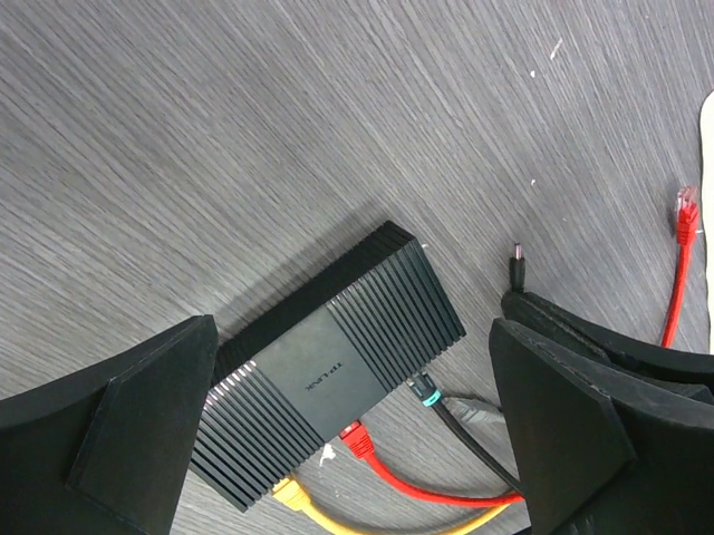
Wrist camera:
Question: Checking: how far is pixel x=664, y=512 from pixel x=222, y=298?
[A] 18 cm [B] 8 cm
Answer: A

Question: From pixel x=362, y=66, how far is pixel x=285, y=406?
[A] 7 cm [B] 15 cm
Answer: B

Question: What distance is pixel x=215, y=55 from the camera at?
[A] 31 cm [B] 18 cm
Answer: B

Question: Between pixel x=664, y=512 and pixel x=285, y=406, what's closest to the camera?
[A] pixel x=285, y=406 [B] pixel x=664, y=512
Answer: B

